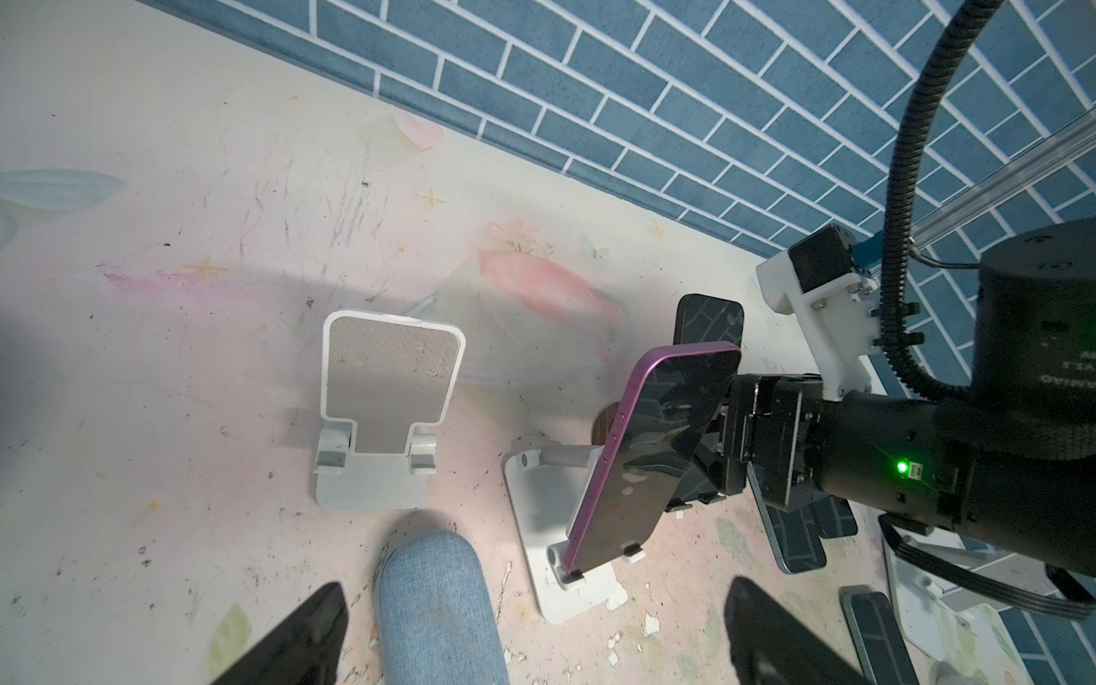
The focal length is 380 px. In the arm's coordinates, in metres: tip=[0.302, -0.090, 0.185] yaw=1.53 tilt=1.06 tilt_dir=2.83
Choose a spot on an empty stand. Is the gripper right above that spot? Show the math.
Empty stand: pixel (389, 403)
Where the gripper would land: (408, 610)
Offset right in the image ~ -0.033 m
Offset up in the image ~ 0.092 m
Image right, in the arm's axes = (cos(yaw), sin(yaw)) = (cos(1.53), sin(1.53)) = (0.041, 0.999)
Image up, in the arm's axes = (-sin(yaw), cos(yaw)) = (-0.999, 0.041)
Move = offset right * image right + offset up * image up = -0.033 * (0.041, 0.999) + 0.092 * (-0.999, 0.041) = (-0.093, -0.029) m
Goal = tip + move = (0.302, -0.090) + (-0.093, -0.029) = (0.209, -0.119) m
Distance to move = sqrt((-0.093)**2 + (-0.029)**2) = 0.097 m
Lined up (within 0.02 m)? 0.097 >= 0.02, so no
